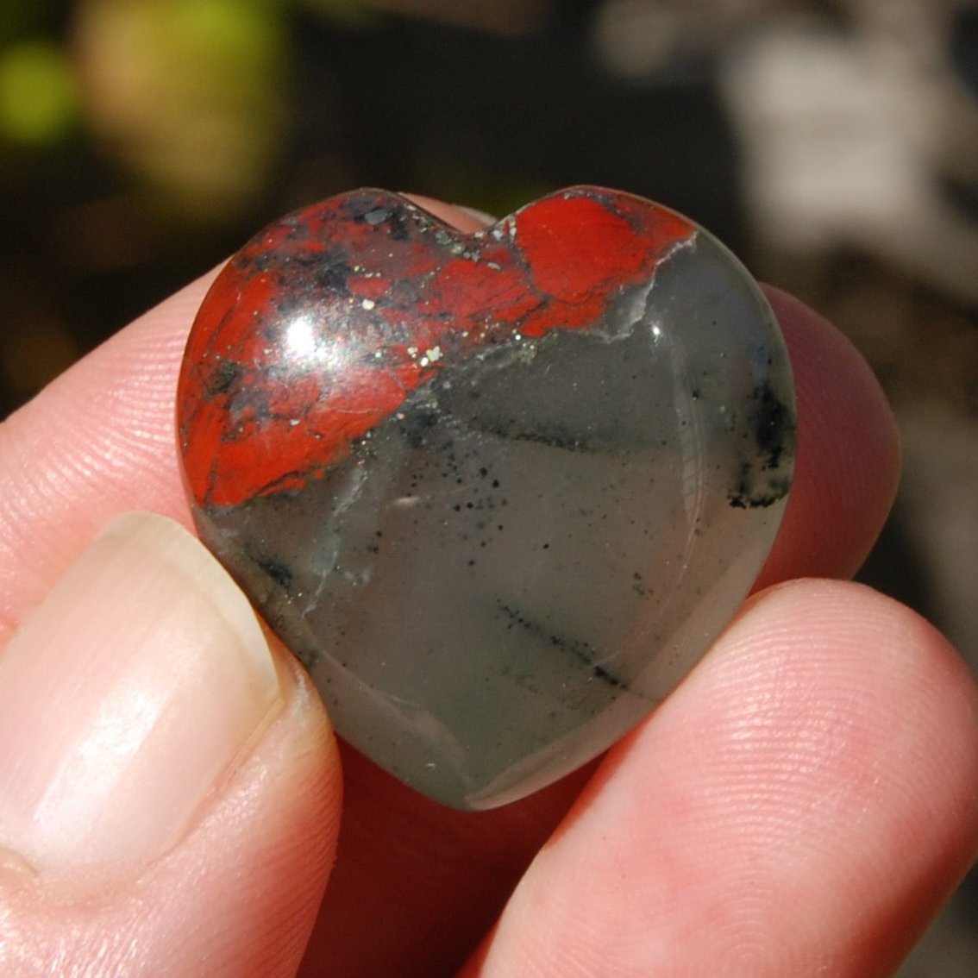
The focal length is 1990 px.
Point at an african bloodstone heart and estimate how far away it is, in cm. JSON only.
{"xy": [486, 471], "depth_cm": 9.3}
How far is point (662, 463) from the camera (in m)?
0.095
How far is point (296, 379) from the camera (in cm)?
9.2
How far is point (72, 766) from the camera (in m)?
0.094
